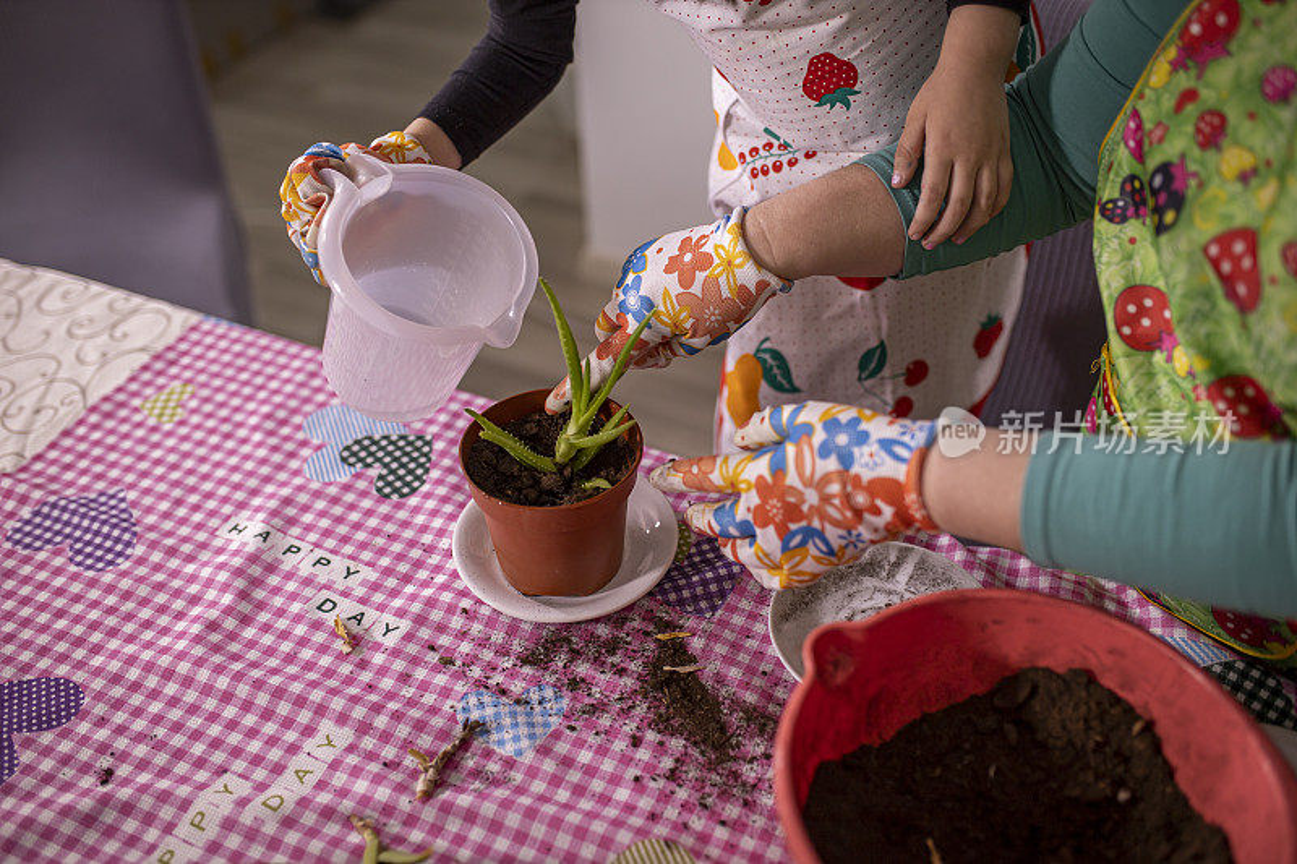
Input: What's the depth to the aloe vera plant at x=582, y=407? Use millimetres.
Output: About 981mm.
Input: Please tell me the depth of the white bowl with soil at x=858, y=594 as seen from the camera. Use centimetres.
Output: About 98.6cm.
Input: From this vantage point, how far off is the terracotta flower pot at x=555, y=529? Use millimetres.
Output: About 945mm.
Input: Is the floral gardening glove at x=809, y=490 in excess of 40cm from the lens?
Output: Yes.
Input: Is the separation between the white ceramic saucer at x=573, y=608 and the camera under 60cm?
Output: No.
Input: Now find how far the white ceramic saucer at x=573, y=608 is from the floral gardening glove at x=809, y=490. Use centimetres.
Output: About 21.7cm.
